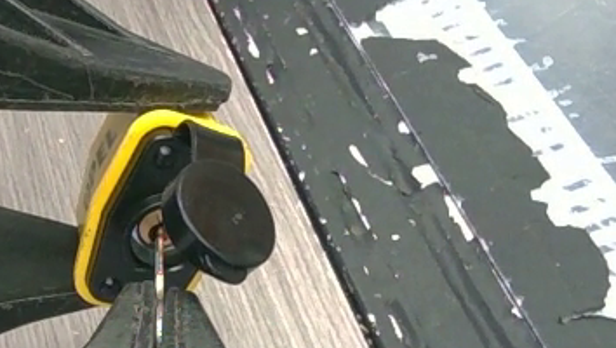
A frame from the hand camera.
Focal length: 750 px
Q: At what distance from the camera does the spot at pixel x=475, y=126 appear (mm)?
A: 389 millimetres
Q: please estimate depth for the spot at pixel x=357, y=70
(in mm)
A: 415 millimetres
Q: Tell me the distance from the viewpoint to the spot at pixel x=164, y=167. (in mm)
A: 154 millimetres
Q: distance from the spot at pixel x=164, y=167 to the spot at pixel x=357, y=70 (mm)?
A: 272 millimetres
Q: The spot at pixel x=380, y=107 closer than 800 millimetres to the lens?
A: yes
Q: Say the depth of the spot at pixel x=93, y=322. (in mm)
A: 349 millimetres
